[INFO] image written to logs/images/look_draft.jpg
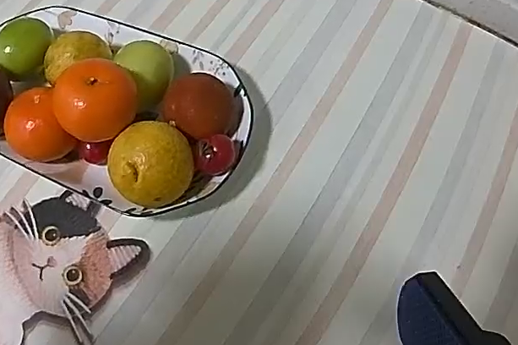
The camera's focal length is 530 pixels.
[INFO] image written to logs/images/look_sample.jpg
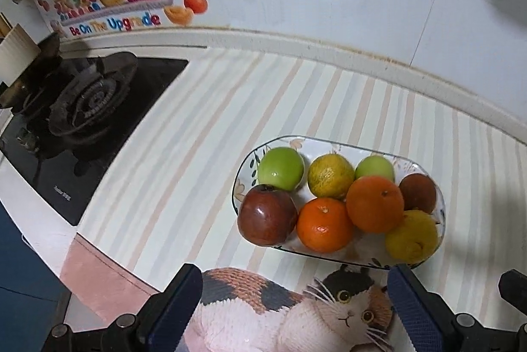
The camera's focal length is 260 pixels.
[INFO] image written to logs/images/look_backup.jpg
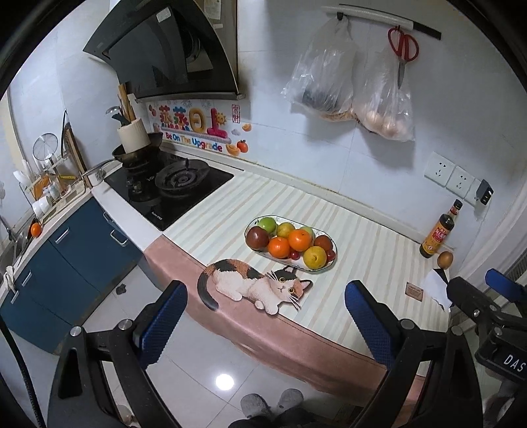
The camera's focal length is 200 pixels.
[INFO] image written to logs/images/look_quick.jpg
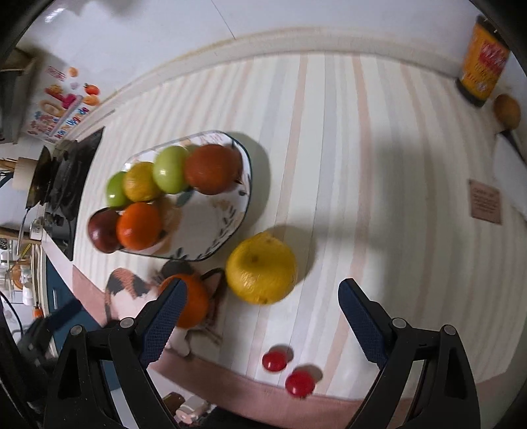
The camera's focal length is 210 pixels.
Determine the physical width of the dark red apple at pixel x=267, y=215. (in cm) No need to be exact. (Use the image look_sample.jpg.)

6 centimeters.

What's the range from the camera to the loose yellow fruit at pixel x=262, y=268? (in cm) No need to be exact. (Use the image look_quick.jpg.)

15 centimeters.

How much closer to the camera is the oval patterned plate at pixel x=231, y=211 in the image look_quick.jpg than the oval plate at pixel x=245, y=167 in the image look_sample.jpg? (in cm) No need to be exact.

12 centimeters.

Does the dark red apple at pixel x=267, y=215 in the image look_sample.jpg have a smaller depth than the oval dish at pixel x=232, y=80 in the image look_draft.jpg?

Yes.

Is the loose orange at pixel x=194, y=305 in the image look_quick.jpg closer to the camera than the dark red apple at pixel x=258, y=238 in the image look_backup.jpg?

Yes.

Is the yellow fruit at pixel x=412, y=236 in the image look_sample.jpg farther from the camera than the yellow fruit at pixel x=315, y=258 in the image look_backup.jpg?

No.

